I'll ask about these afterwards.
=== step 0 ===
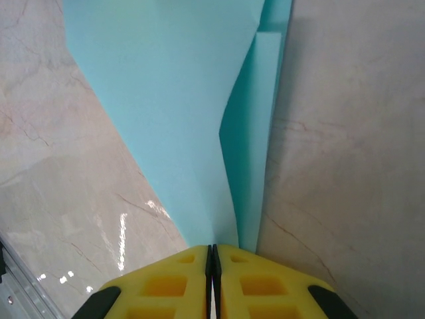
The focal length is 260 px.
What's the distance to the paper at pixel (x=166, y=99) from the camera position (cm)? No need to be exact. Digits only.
9

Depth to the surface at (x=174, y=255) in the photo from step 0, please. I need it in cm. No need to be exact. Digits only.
8

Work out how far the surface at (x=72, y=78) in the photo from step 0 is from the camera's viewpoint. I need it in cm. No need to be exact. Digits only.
12

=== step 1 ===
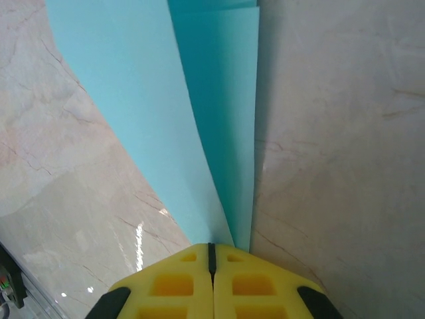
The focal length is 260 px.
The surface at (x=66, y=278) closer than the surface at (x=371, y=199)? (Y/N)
N

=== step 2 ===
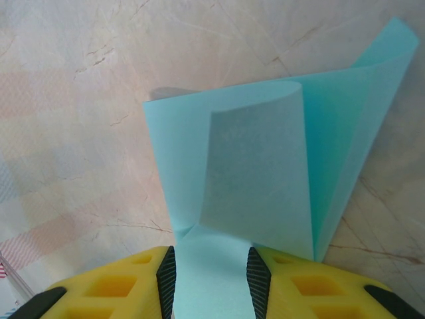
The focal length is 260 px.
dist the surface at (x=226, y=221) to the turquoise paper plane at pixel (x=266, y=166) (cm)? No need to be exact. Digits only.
3

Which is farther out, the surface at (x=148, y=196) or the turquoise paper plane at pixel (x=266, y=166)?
surface at (x=148, y=196)

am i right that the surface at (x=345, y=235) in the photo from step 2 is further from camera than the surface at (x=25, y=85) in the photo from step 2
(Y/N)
N

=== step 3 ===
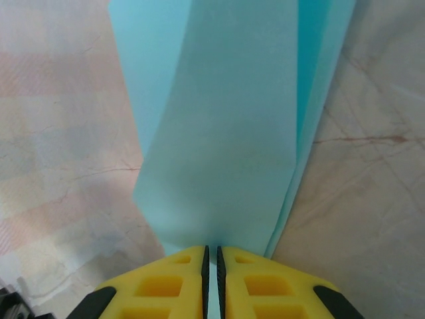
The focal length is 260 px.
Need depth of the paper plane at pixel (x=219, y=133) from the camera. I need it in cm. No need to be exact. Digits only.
8

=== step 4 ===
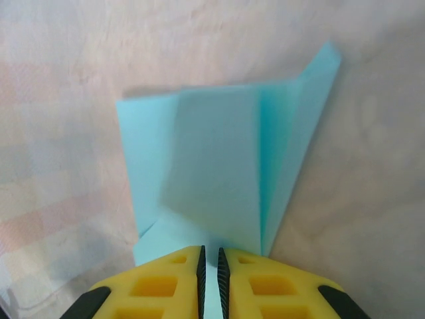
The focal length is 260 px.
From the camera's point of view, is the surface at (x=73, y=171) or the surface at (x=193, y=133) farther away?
surface at (x=73, y=171)

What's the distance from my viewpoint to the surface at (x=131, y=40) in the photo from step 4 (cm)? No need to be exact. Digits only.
9

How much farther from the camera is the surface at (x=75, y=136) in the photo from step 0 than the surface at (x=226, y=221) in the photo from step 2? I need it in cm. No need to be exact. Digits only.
4

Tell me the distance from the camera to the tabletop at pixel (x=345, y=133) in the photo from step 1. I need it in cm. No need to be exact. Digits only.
6

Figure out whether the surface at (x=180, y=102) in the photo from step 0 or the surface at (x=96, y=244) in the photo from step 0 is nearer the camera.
surface at (x=180, y=102) in the photo from step 0

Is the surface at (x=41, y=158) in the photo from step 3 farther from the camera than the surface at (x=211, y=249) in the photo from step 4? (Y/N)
Y

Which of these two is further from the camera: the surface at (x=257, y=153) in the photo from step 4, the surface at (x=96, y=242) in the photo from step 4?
surface at (x=96, y=242) in the photo from step 4

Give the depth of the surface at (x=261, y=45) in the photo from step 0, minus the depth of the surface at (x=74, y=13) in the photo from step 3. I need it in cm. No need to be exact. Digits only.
-4

